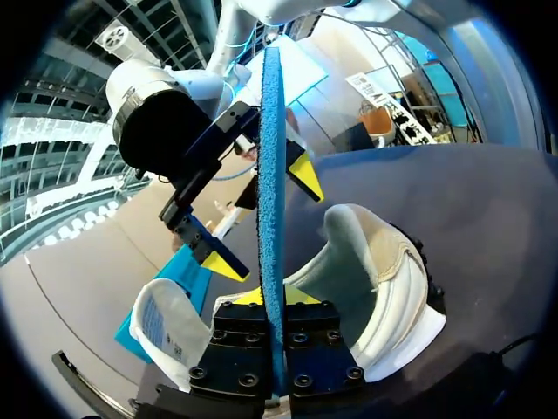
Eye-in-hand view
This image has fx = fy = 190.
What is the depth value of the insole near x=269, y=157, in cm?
5.9

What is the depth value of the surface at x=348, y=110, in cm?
172.9

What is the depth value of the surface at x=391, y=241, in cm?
7.3

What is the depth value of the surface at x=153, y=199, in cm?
221.9

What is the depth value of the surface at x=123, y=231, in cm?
175.0

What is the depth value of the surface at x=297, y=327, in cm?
7.0

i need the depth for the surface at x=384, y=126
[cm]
132.6

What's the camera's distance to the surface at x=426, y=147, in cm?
25.6

